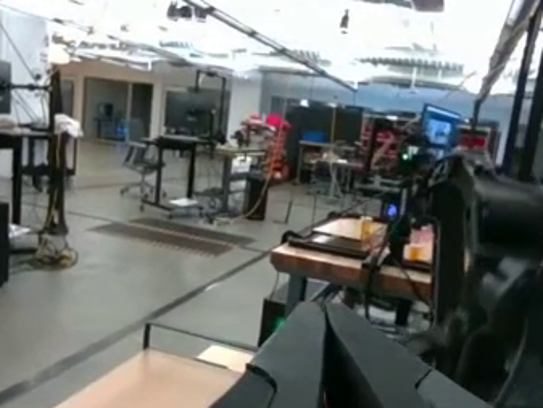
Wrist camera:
The estimated depth of pixel <108, 181> from the camera is six hundred seven centimetres.
The estimated distance from pixel <276, 305> to pixel <44, 216> is three hundred twenty-six centimetres.
In the comparison between pixel <277, 360> and pixel <323, 99>, the closer to the camera is pixel <277, 360>.
Between pixel <18, 310> and pixel <276, 305>, the one lying at greater depth is pixel <18, 310>.
The depth of pixel <208, 78> is five hundred sixty-three centimetres.
From the lens, pixel <44, 216> is about four hundred seventy-two centimetres away.
The straight-line distance between pixel <18, 310> and pixel <208, 78> is three hundred thirty-two centimetres.
